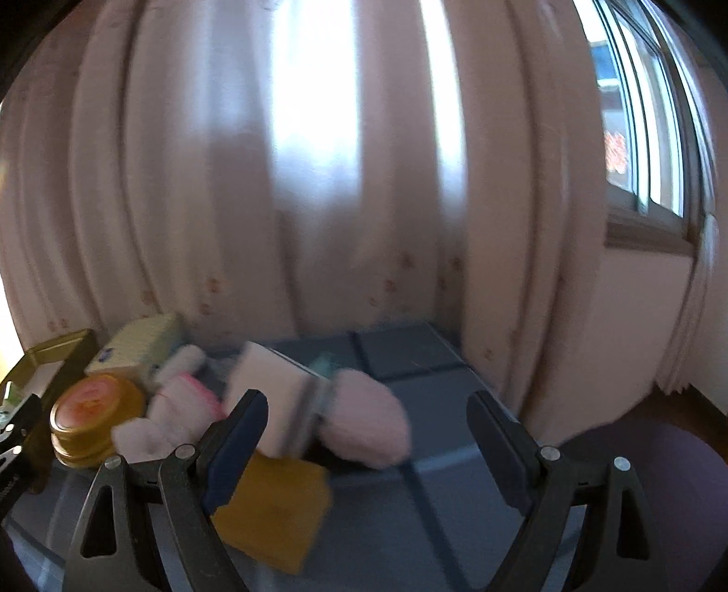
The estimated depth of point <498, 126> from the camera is 19 cm.
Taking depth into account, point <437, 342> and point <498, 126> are 25 cm apart.
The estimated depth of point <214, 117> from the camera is 22 cm.
